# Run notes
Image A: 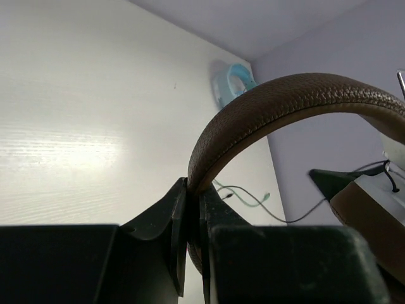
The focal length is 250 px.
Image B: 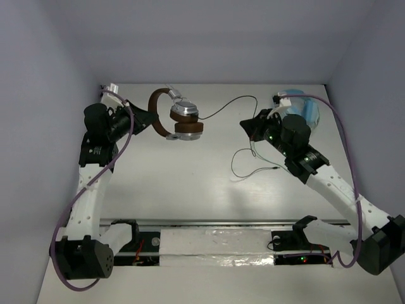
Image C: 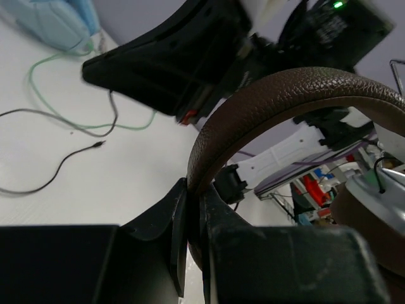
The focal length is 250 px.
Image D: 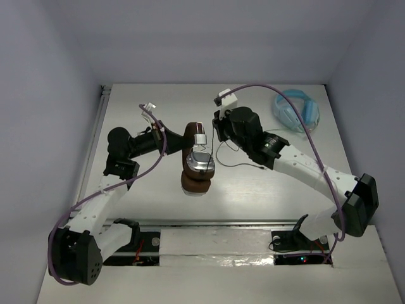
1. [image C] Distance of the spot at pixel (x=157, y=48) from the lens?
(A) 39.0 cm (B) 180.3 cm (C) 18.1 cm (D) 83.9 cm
C
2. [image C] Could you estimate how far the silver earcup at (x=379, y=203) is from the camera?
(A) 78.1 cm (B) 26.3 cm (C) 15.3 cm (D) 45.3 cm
C
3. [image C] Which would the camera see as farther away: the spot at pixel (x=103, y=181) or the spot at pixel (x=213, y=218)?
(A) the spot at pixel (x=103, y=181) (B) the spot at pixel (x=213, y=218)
A
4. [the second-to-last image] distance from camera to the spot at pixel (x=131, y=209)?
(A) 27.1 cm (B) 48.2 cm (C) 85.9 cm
B
